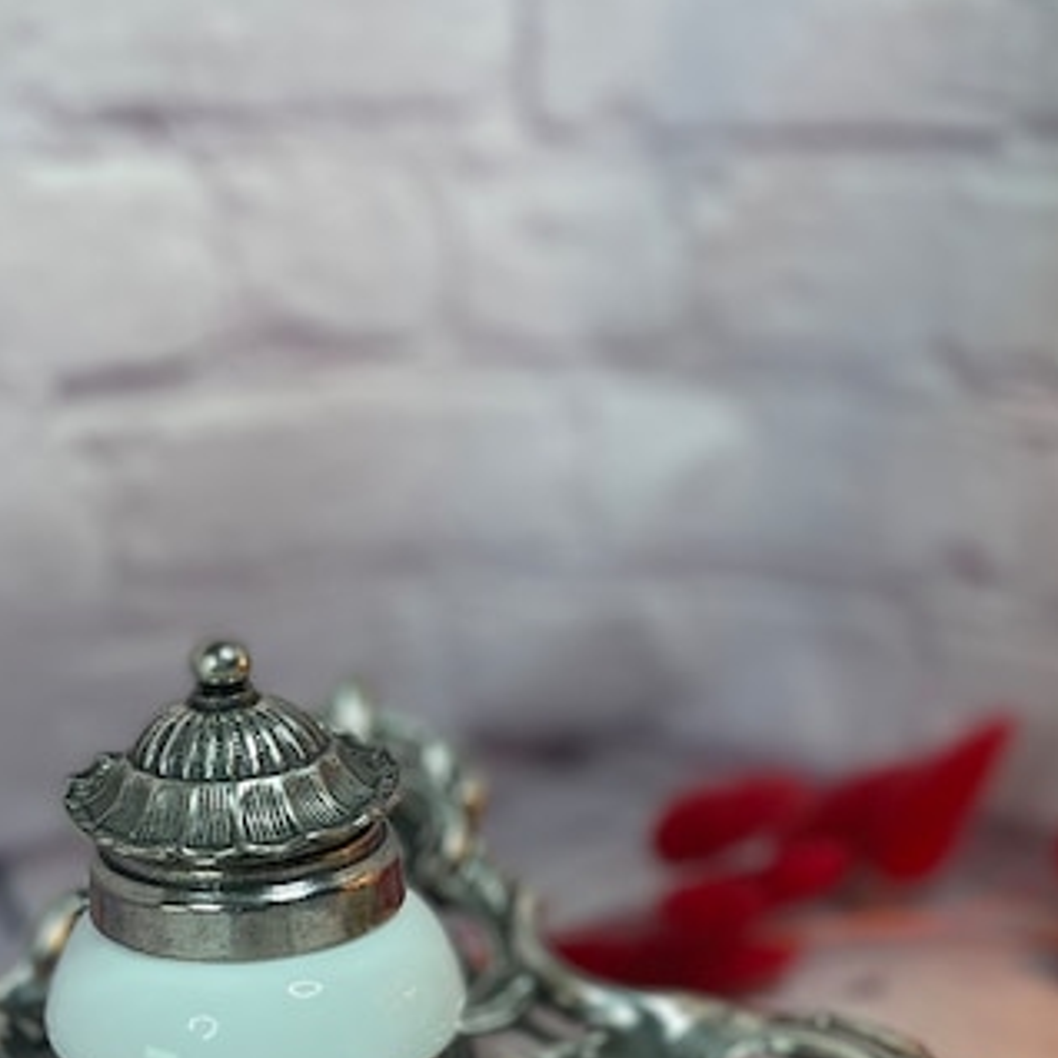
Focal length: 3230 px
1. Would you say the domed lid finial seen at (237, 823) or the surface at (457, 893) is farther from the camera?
the surface at (457, 893)
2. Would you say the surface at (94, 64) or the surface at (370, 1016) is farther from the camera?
the surface at (94, 64)
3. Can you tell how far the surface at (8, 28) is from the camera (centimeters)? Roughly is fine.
61 cm
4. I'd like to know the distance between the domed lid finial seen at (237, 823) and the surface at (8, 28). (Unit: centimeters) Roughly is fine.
23 cm
